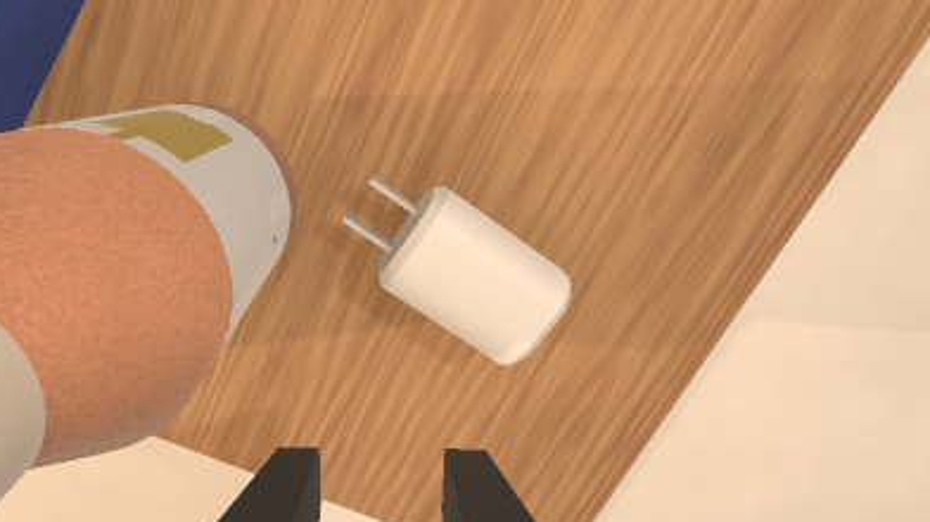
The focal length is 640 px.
the charger side relative to gripper (left/right): right
the bottle distance from viewpoint (inches): 3.0
jaw alignment to the bottle (inches; positive means right and down): (-1.6, -1.6)
point column 867, row 508 target offset from fingertips (inches; use signs: + is right and down and forward): (+6.9, +3.1, +3.7)
the charger above/below tool axis (wrist cam) (inches; count down as positive): -0.8
camera-to-charger distance (inches): 6.6
